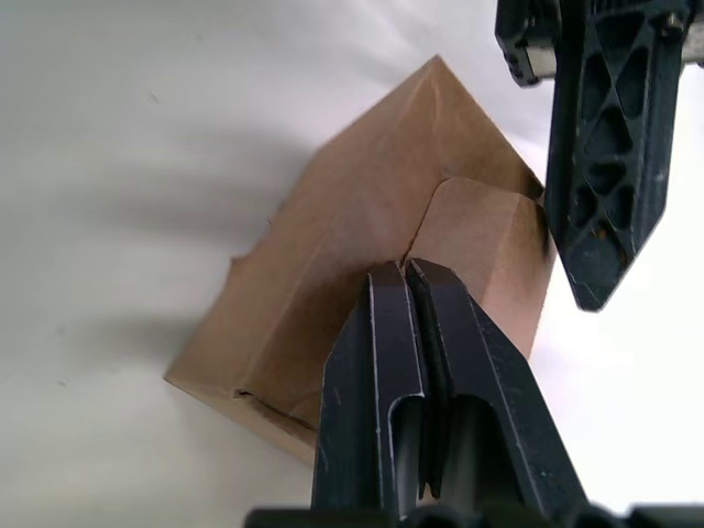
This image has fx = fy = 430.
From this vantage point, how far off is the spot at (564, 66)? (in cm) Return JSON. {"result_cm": 10.9}
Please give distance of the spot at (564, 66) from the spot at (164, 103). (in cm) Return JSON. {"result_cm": 11.9}
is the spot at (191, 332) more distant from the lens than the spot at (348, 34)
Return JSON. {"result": false}
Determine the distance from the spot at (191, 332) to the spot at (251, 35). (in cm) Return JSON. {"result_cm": 11.1}
